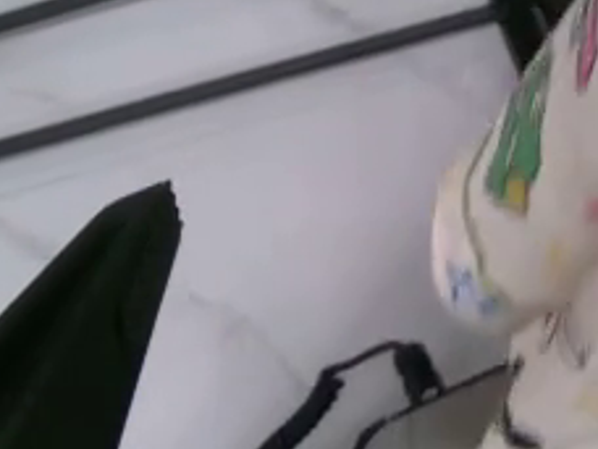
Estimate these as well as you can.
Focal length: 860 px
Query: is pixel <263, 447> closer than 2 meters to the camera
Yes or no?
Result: yes
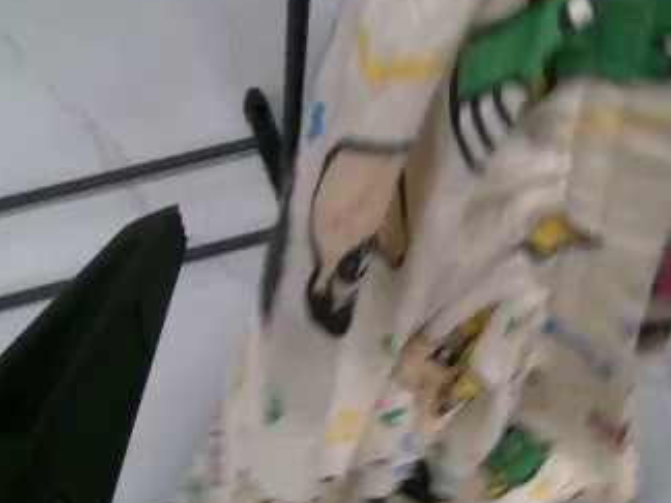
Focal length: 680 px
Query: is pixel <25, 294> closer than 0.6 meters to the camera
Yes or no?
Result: no
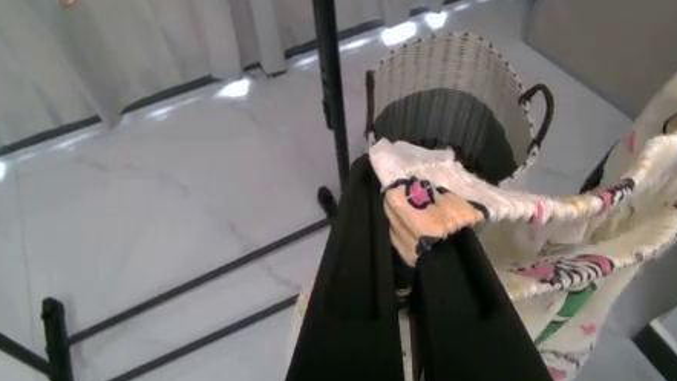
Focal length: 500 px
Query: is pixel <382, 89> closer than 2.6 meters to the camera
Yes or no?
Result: yes
